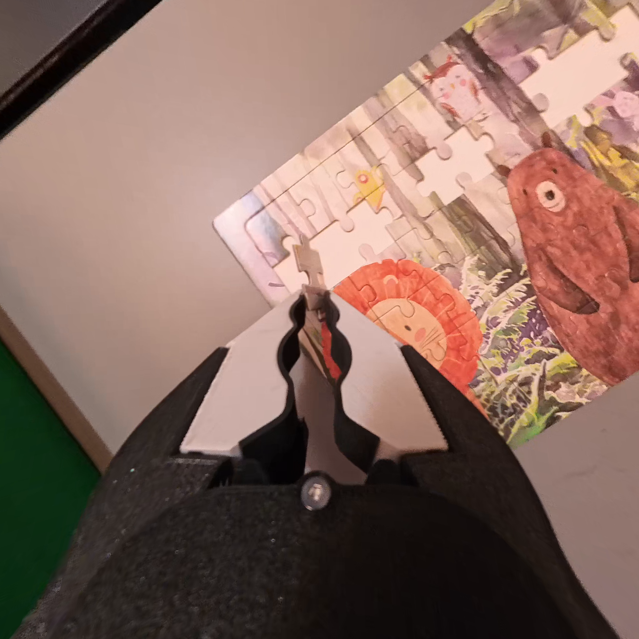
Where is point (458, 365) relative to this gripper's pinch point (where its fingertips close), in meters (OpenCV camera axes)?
(0.082, 0.041, 0.006)

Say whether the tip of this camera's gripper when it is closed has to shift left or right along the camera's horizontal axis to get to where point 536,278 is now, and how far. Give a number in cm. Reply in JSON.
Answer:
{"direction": "right", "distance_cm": 12.4}

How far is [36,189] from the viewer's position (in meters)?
0.168

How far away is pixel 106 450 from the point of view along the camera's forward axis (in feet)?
0.572

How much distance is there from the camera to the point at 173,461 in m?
0.060

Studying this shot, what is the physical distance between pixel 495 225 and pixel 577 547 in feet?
0.646

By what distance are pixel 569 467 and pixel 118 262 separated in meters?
0.298

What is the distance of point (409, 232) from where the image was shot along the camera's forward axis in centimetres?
15.6

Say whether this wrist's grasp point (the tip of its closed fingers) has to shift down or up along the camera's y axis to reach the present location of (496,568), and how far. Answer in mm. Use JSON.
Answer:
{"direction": "down", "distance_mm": 54}

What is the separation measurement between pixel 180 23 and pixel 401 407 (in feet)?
0.785

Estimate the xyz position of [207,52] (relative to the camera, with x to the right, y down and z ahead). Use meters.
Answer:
(-0.066, -0.157, 0.157)

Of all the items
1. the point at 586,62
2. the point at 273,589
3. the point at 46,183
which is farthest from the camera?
the point at 46,183

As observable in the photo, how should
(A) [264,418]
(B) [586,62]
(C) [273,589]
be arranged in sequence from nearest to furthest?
1. (C) [273,589]
2. (A) [264,418]
3. (B) [586,62]

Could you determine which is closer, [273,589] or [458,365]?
[273,589]

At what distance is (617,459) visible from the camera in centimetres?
15.6

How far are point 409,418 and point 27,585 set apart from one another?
17.9 centimetres

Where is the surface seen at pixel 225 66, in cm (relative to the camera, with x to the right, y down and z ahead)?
(-5.5, -14.9, 15.7)

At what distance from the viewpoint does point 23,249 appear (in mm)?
170

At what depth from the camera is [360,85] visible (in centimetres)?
15.4

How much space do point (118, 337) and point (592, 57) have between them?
0.318 m

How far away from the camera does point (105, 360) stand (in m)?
0.171

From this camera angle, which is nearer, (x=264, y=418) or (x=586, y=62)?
(x=264, y=418)

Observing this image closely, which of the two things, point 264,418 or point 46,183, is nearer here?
point 264,418

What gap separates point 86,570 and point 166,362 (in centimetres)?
13.8

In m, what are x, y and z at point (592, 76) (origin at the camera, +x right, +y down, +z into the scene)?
(0.150, -0.133, 0.147)

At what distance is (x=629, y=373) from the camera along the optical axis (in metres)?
0.153

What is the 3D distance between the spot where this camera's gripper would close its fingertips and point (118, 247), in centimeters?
12.9
